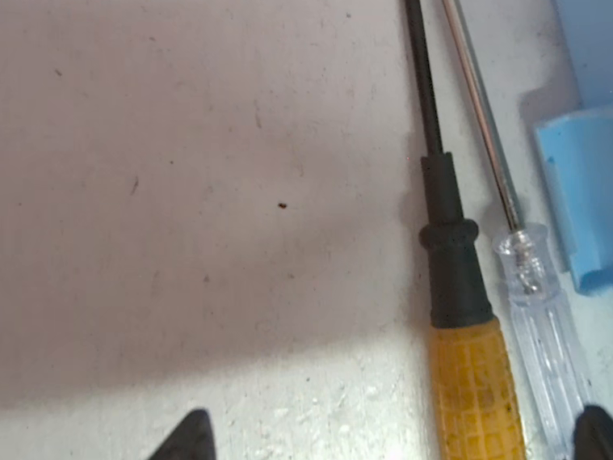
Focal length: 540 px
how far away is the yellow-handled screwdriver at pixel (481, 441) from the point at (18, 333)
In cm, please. 11.6 cm
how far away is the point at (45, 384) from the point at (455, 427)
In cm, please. 10.1 cm
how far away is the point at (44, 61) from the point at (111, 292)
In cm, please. 5.6 cm
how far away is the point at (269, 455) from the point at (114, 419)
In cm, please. 4.0 cm
